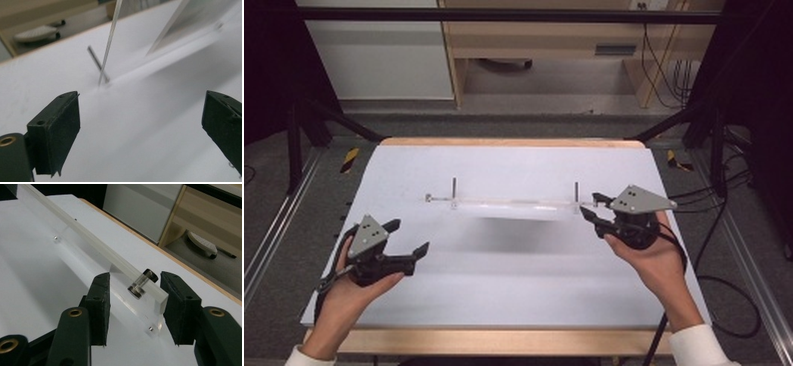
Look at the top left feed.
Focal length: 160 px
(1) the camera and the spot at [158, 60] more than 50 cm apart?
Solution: No.
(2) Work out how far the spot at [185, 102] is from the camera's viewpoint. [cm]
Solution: 24.3 cm.
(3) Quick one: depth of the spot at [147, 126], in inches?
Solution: 8.8 in.
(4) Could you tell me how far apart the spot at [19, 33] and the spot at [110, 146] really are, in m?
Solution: 1.365 m.
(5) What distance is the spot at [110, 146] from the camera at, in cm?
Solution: 20.8 cm.
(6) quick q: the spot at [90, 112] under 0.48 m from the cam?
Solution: Yes.
